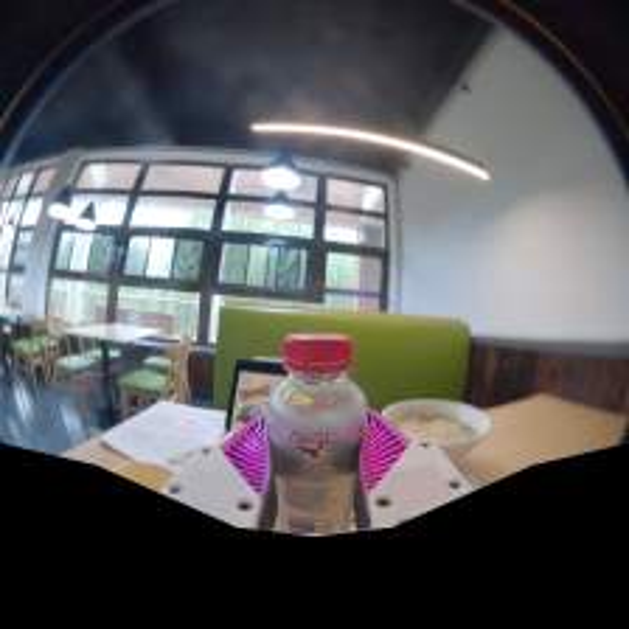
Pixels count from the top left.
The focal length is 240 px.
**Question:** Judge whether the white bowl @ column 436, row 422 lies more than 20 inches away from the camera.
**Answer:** no

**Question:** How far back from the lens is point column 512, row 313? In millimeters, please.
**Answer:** approx. 1065 millimeters

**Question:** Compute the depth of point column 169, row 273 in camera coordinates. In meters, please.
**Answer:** approx. 2.544 meters

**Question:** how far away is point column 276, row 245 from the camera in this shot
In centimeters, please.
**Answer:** approx. 285.6 centimeters

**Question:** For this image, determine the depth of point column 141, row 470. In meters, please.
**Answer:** approx. 0.160 meters

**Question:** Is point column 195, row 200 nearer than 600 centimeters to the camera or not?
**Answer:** yes

